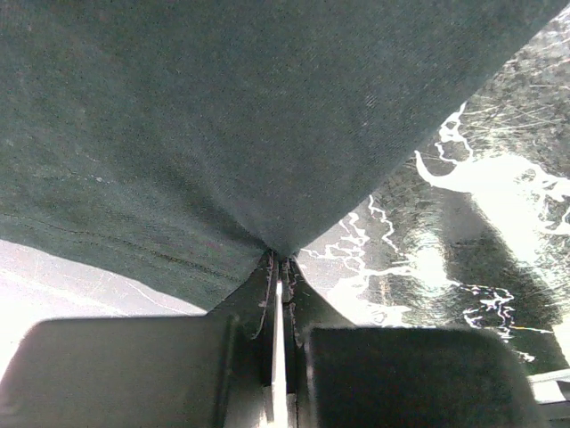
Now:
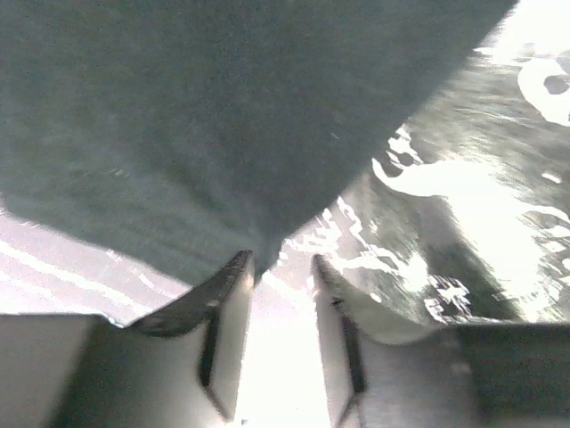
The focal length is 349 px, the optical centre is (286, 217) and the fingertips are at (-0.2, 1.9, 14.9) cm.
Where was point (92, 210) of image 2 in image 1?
[72, 222]
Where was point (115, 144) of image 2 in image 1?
[90, 143]
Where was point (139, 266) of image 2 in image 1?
[134, 281]
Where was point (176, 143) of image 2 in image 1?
[165, 141]
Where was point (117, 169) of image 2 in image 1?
[97, 174]
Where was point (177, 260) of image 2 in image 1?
[177, 274]
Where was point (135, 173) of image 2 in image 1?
[119, 178]
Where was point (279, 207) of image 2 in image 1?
[294, 213]
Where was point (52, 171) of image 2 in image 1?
[20, 178]
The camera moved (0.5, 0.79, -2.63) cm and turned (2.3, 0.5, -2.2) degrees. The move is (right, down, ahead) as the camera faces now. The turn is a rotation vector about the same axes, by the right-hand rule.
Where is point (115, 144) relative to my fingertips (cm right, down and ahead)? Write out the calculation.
Match in image 1: (90, 143)
Lens distortion: small
Without the rotation = (90, 143) rotated by (-2.3, -0.5, 2.2) degrees = (90, 150)
Shift in x = 90 - 115 = -25 px
Pixels from centre = 90 - 286 = -196 px
Depth = (focal length * move right - pixels from centre * move ahead) / shift = (349 * 0.5 - (-196) * (-2.63)) / (-25) = (174.5 - 515.48) / (-25) = -340.98 / (-25) = 13.6 cm
Right of the camera = (x - centre x) * depth / focal length = (115 - 286) * 13.6 / 349 = -6.7 cm
Down from the camera = (y - centre y) * depth / focal length = (144 - 217) * 13.6 / 349 = -2.8 cm
From the fingertips = (right, down, depth) - fingertips = (-6.7, -2.8, 13.6) - (-0.2, 1.9, 14.9) = (-6.5, -4.7, -1.3) cm
Between the fingers? no
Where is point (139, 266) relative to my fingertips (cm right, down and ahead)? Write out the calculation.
Match in image 1: (134, 281)
Lens distortion: small
Without the rotation = (134, 281) rotated by (-2.3, -0.5, 2.2) degrees = (126, 290)
Shift in y = 290 - 266 = 24 px
Pixels from centre = 290 - 217 = 73 px
Depth = (focal length * move down - pixels from centre * move ahead) / shift = (349 * 0.79 - 73 * (-2.63)) / 24 = (275.71 - (-191.99)) / 24 = 467.7 / 24 = 19.5 cm
Right of the camera = (x - centre x) * depth / focal length = (139 - 286) * 19.5 / 349 = -8.2 cm
Down from the camera = (y - centre y) * depth / focal length = (266 - 217) * 19.5 / 349 = 2.7 cm
From the fingertips = (right, down, depth) - fingertips = (-8.2, 2.7, 19.5) - (-0.2, 1.9, 14.9) = (-8.0, 0.8, 4.6) cm
Between the fingers? no
